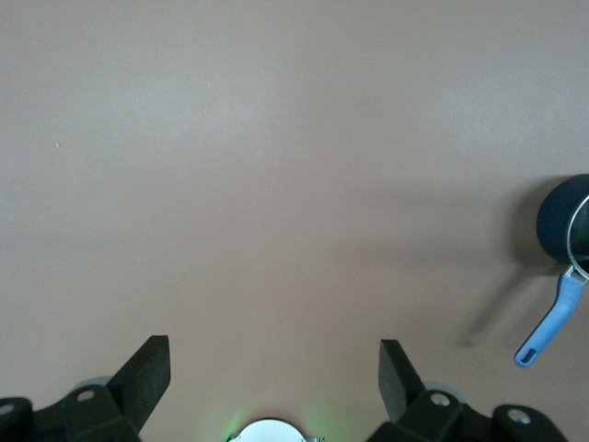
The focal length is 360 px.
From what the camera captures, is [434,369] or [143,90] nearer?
[143,90]

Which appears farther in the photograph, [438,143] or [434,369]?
[434,369]

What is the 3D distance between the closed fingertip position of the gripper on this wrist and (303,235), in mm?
472

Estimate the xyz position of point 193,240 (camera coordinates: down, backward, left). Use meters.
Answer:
(0.028, -0.642, 0.186)

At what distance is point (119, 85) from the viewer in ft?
1.929

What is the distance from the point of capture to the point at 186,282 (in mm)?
659

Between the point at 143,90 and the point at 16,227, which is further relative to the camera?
the point at 16,227

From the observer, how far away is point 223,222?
0.633m

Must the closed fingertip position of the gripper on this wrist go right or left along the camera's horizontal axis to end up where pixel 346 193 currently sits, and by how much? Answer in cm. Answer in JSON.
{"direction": "right", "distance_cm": 9.5}

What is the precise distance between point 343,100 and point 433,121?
15.3 cm

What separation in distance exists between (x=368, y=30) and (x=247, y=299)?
1.645 ft

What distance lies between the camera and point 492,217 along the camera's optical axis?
0.616m

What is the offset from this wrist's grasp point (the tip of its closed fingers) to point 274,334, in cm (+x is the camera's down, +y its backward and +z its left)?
(14.6, -51.3, 3.3)

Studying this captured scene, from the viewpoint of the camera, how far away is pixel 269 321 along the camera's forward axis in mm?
671

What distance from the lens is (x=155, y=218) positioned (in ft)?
2.084

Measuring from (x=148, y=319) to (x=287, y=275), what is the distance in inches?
11.09

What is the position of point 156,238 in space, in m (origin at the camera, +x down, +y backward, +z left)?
(0.024, -0.643, 0.254)

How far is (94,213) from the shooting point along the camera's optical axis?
25.05 inches

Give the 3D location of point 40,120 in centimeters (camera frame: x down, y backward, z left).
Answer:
(-17.9, -60.4, 43.8)

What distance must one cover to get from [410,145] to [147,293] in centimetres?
54.3

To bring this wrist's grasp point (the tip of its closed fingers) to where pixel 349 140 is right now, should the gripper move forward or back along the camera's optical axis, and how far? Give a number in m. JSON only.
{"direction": "forward", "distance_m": 0.432}

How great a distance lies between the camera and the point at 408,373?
12.1cm

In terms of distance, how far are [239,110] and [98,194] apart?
0.292 m

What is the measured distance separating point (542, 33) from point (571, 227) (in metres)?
0.312

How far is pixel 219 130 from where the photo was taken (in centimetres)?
59.9
